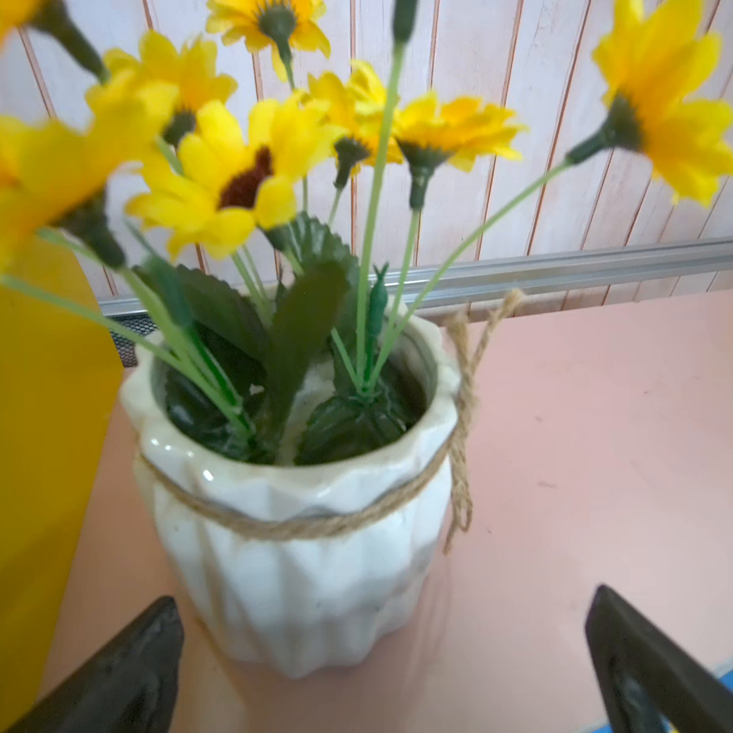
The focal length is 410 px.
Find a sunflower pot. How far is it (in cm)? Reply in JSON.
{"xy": [299, 604], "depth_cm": 9.4}
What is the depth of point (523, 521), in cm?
16.4
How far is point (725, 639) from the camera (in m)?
0.14
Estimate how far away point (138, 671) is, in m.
0.07
